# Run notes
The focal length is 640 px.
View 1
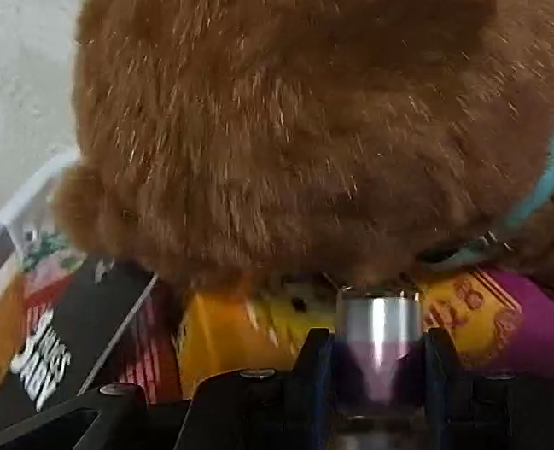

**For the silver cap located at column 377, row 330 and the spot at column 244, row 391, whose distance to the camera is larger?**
the silver cap located at column 377, row 330

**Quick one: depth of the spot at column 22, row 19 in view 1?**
36.1 cm

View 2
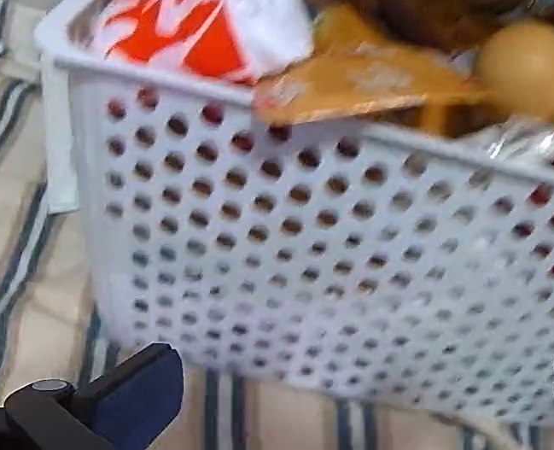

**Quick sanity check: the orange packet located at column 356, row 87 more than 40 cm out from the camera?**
nope

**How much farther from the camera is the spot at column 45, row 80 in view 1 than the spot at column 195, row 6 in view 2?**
18.4 cm

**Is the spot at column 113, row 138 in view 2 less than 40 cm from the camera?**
yep

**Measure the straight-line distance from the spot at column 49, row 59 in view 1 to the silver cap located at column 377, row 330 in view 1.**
32.7 cm

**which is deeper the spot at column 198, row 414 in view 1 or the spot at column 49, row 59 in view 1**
the spot at column 49, row 59 in view 1

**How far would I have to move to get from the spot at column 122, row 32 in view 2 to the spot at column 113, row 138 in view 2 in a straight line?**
3.8 cm

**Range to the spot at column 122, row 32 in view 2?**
19.9 cm

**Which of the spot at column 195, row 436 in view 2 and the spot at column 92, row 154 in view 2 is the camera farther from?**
the spot at column 195, row 436 in view 2

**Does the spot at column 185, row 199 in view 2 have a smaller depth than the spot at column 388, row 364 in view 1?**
nope

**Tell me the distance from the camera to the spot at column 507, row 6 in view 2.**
22.7 cm

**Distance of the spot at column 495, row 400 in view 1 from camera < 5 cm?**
nope

